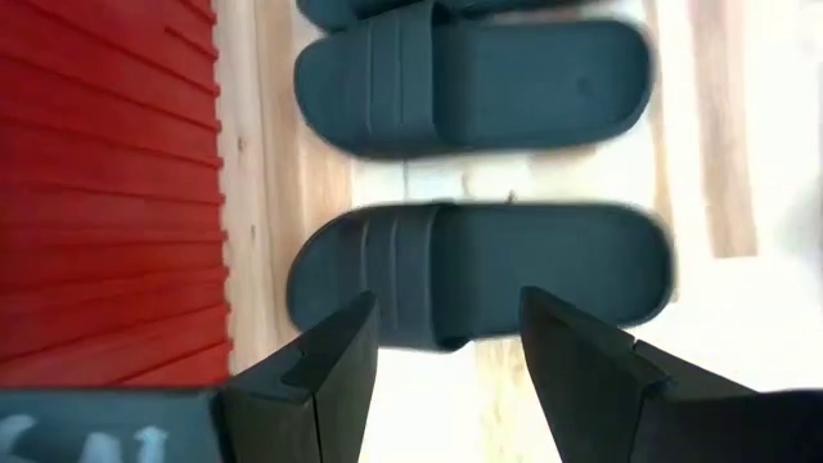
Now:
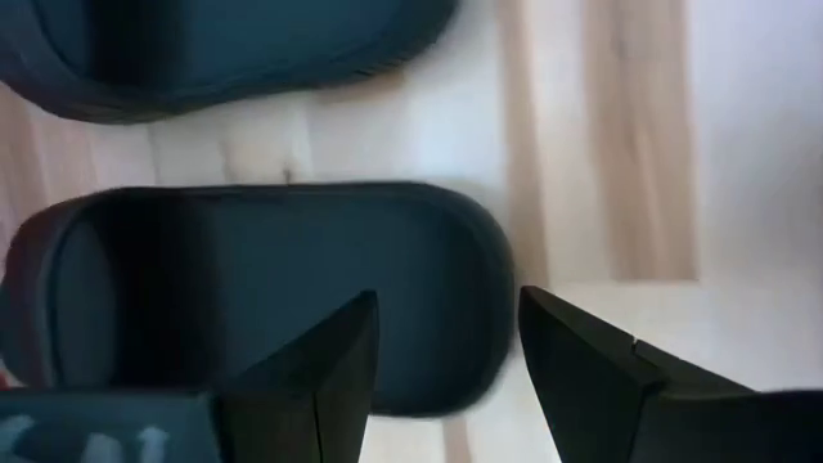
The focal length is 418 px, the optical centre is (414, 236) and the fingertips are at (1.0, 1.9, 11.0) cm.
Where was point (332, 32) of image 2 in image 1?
[575, 125]
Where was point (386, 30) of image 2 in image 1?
[610, 126]
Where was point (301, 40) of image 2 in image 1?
[554, 127]
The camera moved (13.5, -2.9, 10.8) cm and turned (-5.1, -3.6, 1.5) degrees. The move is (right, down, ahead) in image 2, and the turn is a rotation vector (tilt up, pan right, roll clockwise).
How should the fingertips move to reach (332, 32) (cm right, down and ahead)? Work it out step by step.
Same point in image 1: (575, 125)
Lens distortion: small
With the camera's turn undone = (575, 125) rotated by (5.1, 3.6, -1.5) degrees = (608, 76)
Disparity in x = 608 - 332 = 276 px
Pixels from centre = 608 - 414 = 194 px
Depth = (focal length · move right - pixels from centre · move ahead) / disparity = (418 · 13.5 - 194 · 10.8) / 276 = (5643 - 2095.2) / 276 = 3547.8 / 276 = 12.9 cm
Right of the camera = (x - centre x) · depth / focal length = (332 - 414) · 12.9 / 418 = -2.5 cm
Down from the camera = (y - centre y) · depth / focal length = (32 - 236) · 12.9 / 418 = -6.3 cm
From the fingertips = (right, down, depth) - fingertips = (-2.5, -6.3, 12.9) - (1.0, 1.9, 11.0) = (-3.5, -8.2, 1.9) cm
Between the fingers? no
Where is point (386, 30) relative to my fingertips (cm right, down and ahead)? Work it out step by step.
Same point in image 1: (610, 126)
Lens distortion: small
With the camera's turn undone = (610, 126) rotated by (5.1, 3.6, -1.5) degrees = (646, 75)
Disparity in x = 646 - 386 = 260 px
Pixels from centre = 646 - 414 = 232 px
Depth = (focal length · move right - pixels from centre · move ahead) / disparity = (418 · 13.5 - 232 · 10.8) / 260 = (5643 - 2505.6) / 260 = 3137.4 / 260 = 12.1 cm
Right of the camera = (x - centre x) · depth / focal length = (386 - 414) · 12.1 / 418 = -0.8 cm
Down from the camera = (y - centre y) · depth / focal length = (30 - 236) · 12.1 / 418 = -6.0 cm
From the fingertips = (right, down, depth) - fingertips = (-0.8, -6.0, 12.1) - (1.0, 1.9, 11.0) = (-1.8, -7.9, 1.1) cm
Between the fingers? no
